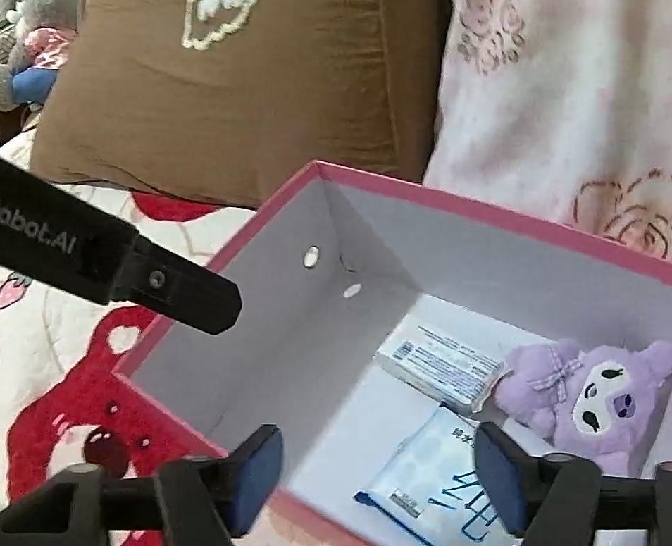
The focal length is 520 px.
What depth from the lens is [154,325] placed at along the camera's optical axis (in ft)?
0.981

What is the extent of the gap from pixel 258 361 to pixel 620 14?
0.342 meters

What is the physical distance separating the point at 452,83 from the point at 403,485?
0.293 m

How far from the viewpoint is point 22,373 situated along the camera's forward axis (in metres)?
0.442

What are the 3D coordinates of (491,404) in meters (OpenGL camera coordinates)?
(0.102, -0.086, -0.327)

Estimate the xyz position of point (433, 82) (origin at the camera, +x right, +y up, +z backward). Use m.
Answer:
(0.080, 0.163, -0.419)

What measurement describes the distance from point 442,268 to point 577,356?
117mm

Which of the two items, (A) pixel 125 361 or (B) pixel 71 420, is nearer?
(A) pixel 125 361

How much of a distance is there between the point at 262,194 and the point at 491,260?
0.251m

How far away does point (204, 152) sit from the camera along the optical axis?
0.519 m

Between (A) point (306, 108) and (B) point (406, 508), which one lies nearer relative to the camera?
(B) point (406, 508)

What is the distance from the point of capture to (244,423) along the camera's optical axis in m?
0.367

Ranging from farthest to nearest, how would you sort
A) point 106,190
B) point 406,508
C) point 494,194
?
point 106,190
point 494,194
point 406,508

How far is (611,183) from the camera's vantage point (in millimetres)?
287

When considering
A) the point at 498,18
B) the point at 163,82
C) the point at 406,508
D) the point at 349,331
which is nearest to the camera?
the point at 406,508

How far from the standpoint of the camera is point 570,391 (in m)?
0.290

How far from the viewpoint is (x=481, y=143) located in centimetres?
35.7

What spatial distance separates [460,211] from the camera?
32.5cm

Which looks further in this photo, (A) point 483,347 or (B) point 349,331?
(B) point 349,331

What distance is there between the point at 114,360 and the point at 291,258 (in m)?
0.190

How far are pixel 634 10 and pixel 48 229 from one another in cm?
30.0

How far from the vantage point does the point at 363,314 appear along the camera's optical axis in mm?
414

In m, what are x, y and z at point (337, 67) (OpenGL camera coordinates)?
(-0.001, 0.167, -0.406)
